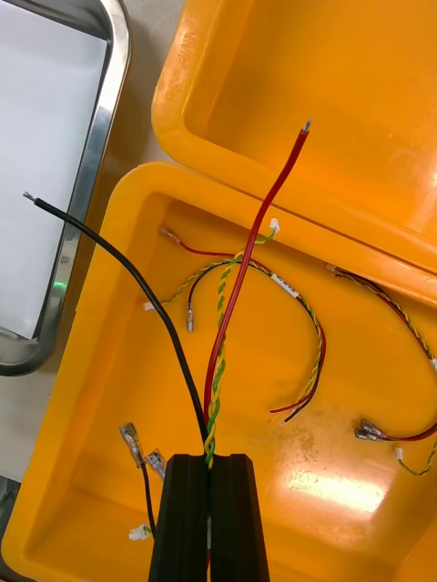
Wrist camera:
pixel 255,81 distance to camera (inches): 8.8
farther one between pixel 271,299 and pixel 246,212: pixel 271,299
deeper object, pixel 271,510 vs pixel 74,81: pixel 271,510
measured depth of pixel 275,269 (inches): 9.9
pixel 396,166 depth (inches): 9.1
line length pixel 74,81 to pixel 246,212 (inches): 5.8
